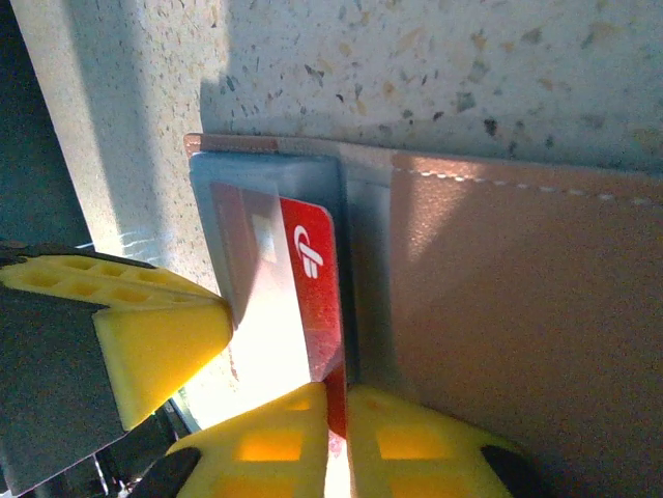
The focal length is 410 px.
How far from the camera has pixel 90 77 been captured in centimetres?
25.5

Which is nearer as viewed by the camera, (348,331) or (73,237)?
(348,331)

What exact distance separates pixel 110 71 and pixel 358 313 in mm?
205

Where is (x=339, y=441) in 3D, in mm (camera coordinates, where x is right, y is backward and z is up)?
(1, -96, -45)

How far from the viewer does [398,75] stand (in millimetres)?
68

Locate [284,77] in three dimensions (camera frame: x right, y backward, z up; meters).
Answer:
(-0.011, -0.093, 0.041)

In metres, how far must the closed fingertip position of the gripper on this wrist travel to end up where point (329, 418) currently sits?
0.006

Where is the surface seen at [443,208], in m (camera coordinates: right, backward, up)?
(0.017, -0.064, 0.007)

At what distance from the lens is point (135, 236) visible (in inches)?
11.89

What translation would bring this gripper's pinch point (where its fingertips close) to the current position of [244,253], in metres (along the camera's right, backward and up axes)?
(-0.025, -0.016, 0.034)

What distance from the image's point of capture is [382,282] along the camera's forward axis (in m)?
0.083

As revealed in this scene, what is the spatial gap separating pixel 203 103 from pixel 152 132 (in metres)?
0.067

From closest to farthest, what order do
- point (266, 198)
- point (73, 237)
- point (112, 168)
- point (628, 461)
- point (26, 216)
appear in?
point (628, 461) → point (266, 198) → point (112, 168) → point (26, 216) → point (73, 237)

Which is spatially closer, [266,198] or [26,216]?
[266,198]

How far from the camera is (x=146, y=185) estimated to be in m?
0.226

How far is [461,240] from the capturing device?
63 millimetres

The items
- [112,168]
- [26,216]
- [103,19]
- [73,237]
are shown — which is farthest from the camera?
[73,237]

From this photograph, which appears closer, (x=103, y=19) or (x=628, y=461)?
(x=628, y=461)

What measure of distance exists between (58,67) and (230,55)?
13.20 inches

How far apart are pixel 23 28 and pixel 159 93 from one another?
431mm

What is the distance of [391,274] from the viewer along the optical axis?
79 mm

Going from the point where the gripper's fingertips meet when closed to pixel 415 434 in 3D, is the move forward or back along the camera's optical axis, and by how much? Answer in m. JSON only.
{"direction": "back", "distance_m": 0.023}

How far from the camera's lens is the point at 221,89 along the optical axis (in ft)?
0.394

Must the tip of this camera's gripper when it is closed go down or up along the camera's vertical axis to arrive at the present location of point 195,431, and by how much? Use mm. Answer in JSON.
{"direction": "down", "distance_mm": 123}

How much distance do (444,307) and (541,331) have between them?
0.016 metres

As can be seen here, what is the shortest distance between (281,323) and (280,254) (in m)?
0.022

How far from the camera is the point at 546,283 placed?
0.056 m
